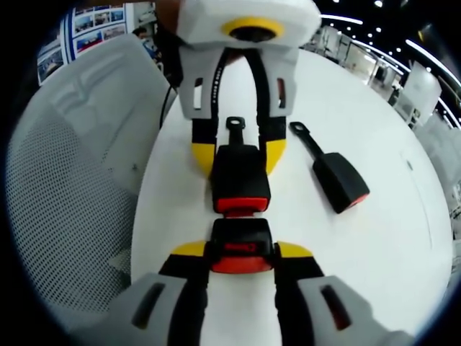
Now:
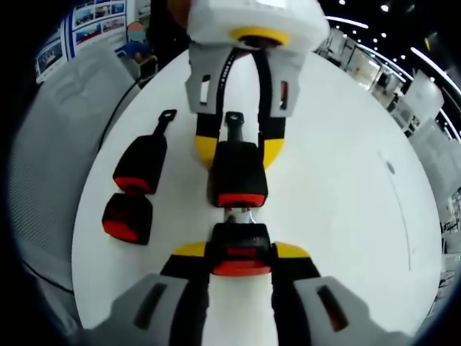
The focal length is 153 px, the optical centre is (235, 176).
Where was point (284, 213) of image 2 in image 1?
[363, 211]
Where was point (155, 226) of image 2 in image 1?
hidden
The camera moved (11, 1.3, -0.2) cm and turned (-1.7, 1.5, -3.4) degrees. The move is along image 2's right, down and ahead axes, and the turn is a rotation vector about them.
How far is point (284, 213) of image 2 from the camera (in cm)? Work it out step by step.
In image 1: (363, 211)
Lens distortion: too large to triangulate
Estimated depth ≈ 15.4 cm
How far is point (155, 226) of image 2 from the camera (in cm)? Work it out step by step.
In image 1: hidden, so can't triangulate
Estimated depth ≈ 13.3 cm
